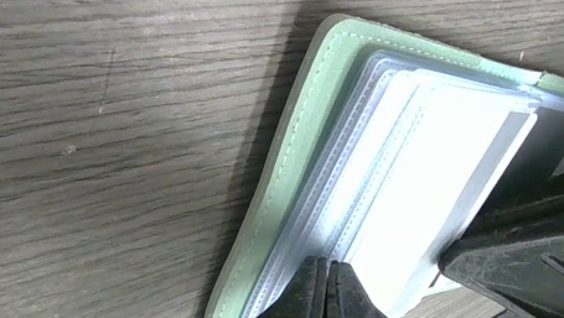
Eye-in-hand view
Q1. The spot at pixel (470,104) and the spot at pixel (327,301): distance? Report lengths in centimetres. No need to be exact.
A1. About 8cm, straight-line.

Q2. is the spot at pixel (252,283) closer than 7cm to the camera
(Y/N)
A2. N

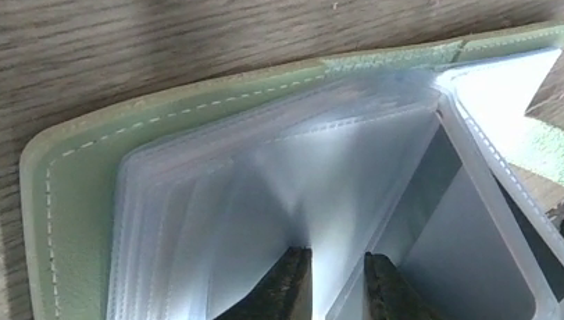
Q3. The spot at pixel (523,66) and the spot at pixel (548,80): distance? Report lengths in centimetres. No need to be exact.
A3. About 5cm, straight-line.

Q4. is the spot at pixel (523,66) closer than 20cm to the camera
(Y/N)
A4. Y

